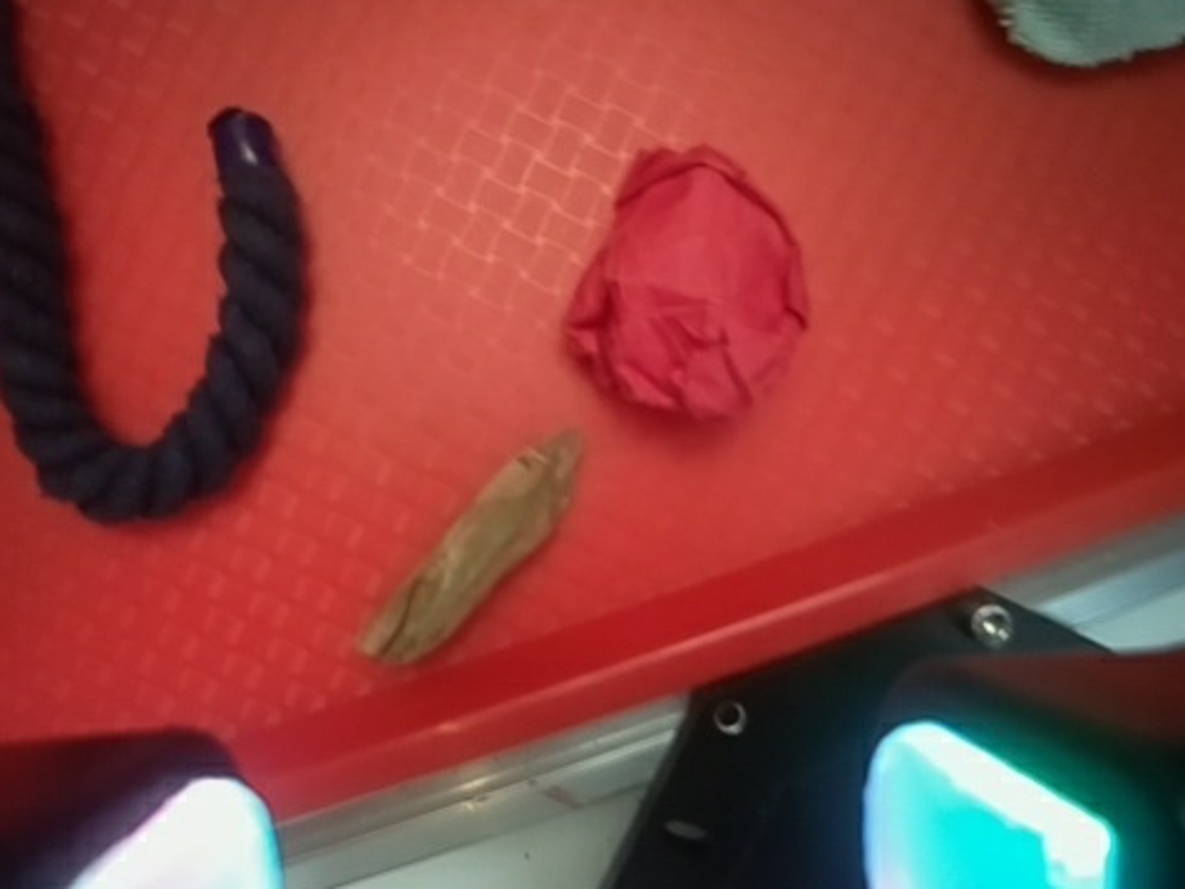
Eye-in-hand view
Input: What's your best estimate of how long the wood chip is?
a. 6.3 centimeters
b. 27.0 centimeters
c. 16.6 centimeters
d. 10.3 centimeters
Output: a
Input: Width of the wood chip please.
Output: 1.5 centimeters.
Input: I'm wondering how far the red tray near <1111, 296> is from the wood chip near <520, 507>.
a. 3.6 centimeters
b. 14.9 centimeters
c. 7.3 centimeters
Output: b
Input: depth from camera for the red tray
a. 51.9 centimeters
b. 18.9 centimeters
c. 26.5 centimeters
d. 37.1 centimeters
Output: b
